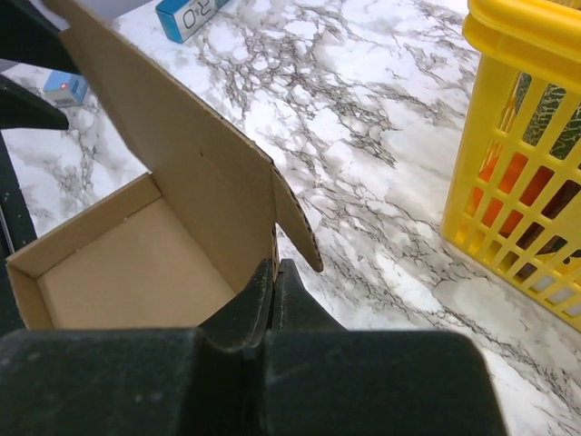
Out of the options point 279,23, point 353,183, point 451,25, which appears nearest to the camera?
point 353,183

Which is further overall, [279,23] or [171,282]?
[279,23]

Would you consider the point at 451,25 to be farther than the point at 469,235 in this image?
Yes

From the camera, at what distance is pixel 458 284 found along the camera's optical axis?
0.330 metres

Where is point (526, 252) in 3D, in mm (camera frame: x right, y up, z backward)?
(175, -24, -264)

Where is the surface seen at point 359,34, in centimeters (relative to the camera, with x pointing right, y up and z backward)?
(9.8, 27.4, -52.4)

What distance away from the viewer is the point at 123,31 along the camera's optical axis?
59.9cm

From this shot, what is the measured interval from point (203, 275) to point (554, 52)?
26.3 centimetres

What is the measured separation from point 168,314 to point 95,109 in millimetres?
373

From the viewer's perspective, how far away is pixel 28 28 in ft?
0.755

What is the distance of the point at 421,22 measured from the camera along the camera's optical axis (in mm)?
524

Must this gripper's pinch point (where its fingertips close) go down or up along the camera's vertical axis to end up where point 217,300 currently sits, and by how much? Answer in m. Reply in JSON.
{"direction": "down", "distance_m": 0.044}

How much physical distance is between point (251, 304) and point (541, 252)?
26.1 cm

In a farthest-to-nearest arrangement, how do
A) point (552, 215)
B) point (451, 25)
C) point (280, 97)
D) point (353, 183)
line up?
point (451, 25)
point (280, 97)
point (353, 183)
point (552, 215)

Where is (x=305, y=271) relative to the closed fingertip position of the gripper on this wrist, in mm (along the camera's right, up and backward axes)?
(18, -31, -205)

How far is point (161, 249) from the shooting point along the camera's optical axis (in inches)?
12.56

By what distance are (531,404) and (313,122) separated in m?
0.357

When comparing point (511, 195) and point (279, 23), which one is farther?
point (279, 23)

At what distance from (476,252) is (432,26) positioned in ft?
1.220

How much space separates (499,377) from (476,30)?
265mm

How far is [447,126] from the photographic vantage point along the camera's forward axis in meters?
0.423

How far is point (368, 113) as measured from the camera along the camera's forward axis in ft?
1.463

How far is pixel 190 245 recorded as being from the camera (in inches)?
12.47

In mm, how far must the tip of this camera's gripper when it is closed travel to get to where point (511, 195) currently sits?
176

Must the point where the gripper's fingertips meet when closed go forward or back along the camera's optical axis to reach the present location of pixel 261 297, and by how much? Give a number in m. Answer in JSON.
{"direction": "back", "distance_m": 0.049}

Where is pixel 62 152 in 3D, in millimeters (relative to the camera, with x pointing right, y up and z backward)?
(-310, 91, -473)

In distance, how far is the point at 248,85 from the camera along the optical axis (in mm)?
495
